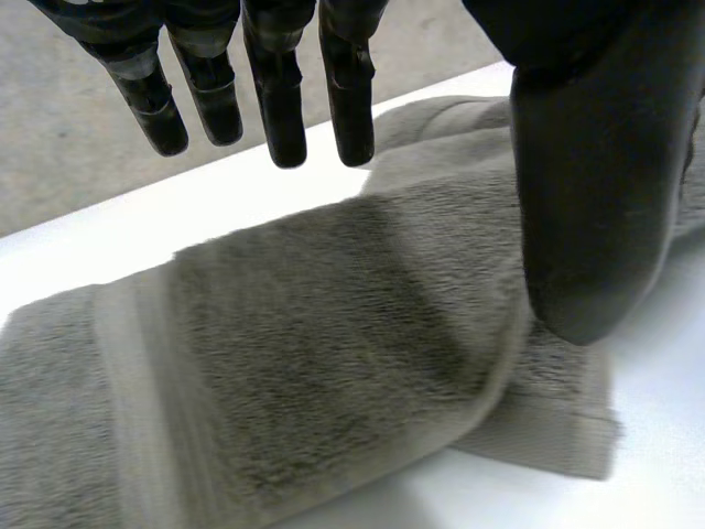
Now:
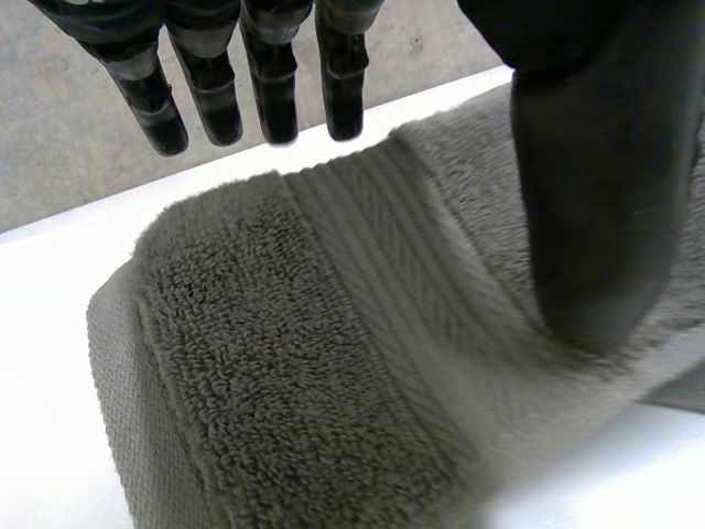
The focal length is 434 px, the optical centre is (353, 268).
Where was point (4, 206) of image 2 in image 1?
out of view
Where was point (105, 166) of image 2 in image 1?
[21, 199]
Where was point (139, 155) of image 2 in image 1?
[58, 187]
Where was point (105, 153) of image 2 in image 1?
[20, 186]
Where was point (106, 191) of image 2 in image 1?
[23, 223]
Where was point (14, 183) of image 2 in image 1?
out of view
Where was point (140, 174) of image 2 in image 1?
[60, 205]
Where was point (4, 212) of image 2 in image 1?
out of view
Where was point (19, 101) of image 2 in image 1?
out of view
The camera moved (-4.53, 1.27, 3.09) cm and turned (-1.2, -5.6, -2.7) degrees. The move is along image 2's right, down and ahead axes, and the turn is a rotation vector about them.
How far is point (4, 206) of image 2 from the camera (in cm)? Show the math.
Match in image 1: out of view, so can't triangulate
Depth ≈ 55.9 cm
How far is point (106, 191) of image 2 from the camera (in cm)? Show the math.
Match in image 1: (23, 223)
Lens distortion: small
Without the rotation = (23, 223) rotated by (1.2, 5.6, 2.7) degrees = (87, 203)
Shift in x = 87 − 106 = -19 px
Pixels from centre = 87 − 353 = -266 px
Depth = (focal length × move right − pixels from centre × move ahead) ÷ shift = (434 × (-4.53) − (-266) × 3.09) ÷ (-19) = (-1966.02 − (-821.94)) ÷ (-19) = -1144.08 ÷ (-19) = 60.2 cm
